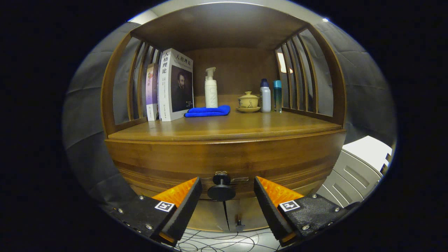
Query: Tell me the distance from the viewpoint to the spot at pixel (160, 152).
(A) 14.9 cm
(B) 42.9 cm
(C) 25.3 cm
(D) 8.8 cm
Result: A
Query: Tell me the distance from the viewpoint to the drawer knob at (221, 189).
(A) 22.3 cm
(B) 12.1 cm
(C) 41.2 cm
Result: B
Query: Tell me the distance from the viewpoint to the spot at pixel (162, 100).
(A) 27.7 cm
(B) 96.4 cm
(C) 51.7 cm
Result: A
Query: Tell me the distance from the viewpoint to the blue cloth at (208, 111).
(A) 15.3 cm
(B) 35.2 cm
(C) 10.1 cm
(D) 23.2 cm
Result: B
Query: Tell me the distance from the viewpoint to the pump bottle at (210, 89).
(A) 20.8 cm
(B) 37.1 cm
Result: B
